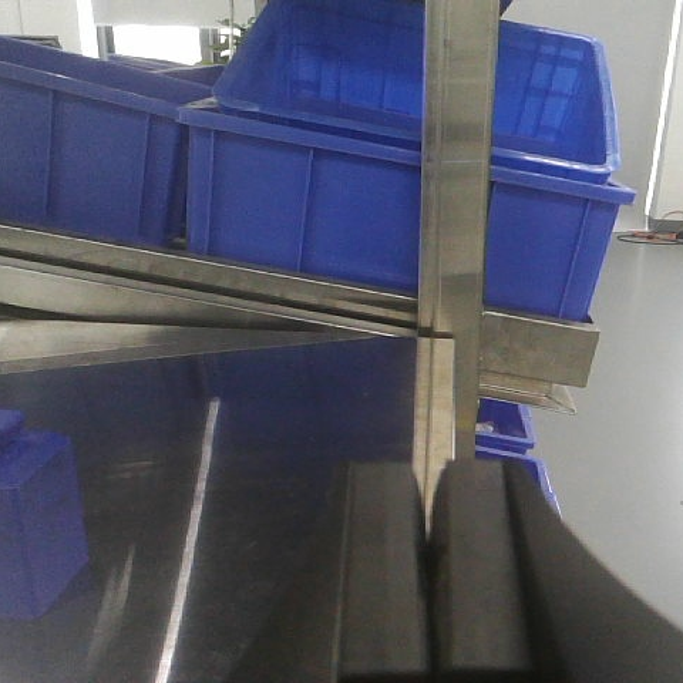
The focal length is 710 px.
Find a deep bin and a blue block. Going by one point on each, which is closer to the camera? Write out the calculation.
Deep bin: pixel (289, 198), depth ≈ 72.0 cm
Blue block: pixel (29, 530), depth ≈ 31.3 cm
Comparison: 31.3 < 72.0
Closer: blue block
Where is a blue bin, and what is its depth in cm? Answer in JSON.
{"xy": [80, 138], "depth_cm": 75.8}
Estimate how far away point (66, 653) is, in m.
0.302
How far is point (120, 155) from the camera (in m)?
0.766
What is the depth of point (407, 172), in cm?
72.9
